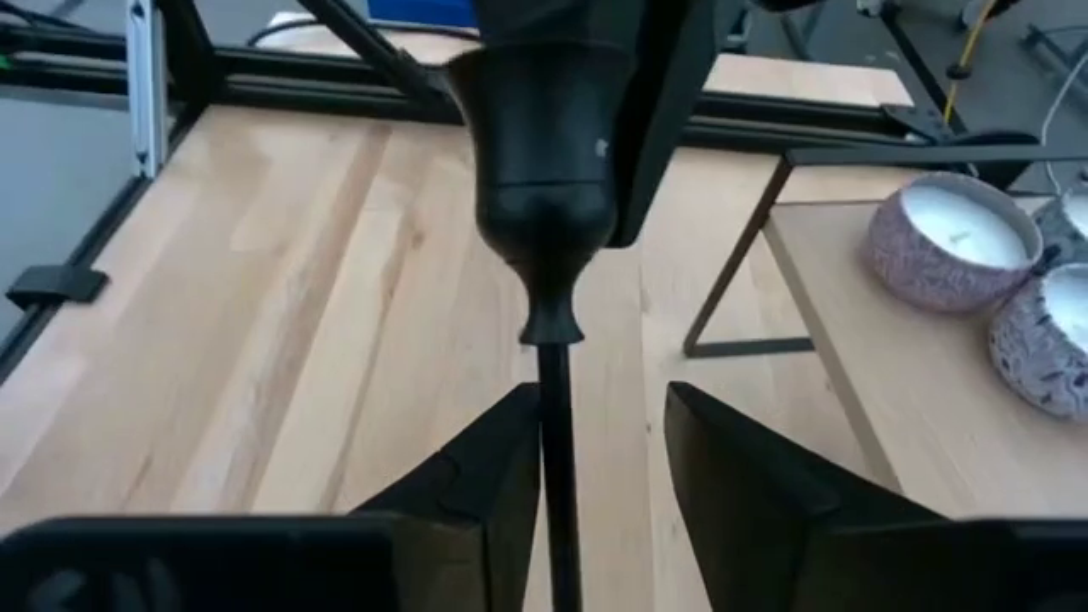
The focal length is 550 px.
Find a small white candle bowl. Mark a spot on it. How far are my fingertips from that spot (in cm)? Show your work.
Where the fingertips would meet: pixel (599, 405), depth ≈ 10.9 cm
Small white candle bowl: pixel (954, 240), depth ≈ 22.8 cm
Ahead = object depth - fingertip depth = 22.8 - 10.9 = 11.9 cm
Right of the fingertips ≈ 16.1 cm
Down from the fingertips ≈ -4.8 cm
Distance = √(ahead² + right² + down²) = √(11.9² + 16.1² + (-4.8)²) = 20.6 cm
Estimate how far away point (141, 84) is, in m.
0.471
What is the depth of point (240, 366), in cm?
37.3
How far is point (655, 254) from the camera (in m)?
0.459
